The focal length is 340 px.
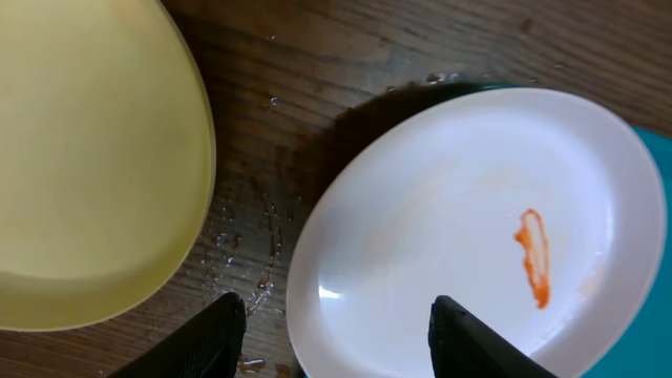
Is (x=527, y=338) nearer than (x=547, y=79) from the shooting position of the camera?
No

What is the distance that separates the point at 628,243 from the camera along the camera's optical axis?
0.174 m

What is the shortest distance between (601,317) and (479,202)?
0.104 m

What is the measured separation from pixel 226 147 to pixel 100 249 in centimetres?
8.6

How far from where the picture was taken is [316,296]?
172 mm

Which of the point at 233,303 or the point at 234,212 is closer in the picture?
the point at 233,303

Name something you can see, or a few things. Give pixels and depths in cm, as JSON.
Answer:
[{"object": "smeared white plate", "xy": [462, 210], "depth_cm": 16.9}]

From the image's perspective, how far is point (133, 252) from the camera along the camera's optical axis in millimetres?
177

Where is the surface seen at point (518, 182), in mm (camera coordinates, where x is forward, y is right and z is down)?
(167, 89, -4)

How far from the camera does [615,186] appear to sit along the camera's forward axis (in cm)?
16.4

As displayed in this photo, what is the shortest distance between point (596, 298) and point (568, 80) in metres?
0.122

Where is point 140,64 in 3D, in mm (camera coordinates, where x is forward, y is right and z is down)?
(152, -89, -56)

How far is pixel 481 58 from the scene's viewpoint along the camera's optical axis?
162mm

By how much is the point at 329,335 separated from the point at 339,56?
143 millimetres

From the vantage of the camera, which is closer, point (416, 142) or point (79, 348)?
point (416, 142)

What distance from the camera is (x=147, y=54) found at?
152 mm

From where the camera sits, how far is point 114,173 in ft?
0.539

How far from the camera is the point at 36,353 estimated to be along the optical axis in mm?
198
